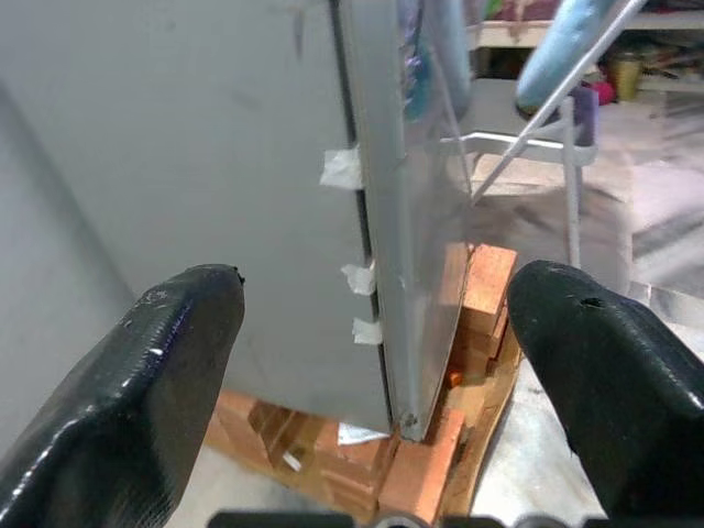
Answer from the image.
(1) How far is the point at (199,160) from me, looking through this camera?
Solution: I'd estimate 432 mm.
(2) From the viewpoint of this shot, is the point at (25,105) under 200 mm away?
Solution: No
(3) Camera distance of the point at (362,350)?
Solution: It's about 540 mm away.
(4) What's the camera's distance to the point at (418,121)?
Solution: Estimated at 385 mm.
(5) distance camera the point at (465,309)
Solution: Approximately 892 mm.
(6) The point at (589,430): less than 40 mm from camera?
Solution: No
(7) Can you measure the point at (465,309) to the point at (362,350)?
Solution: Best guess: 412 mm.
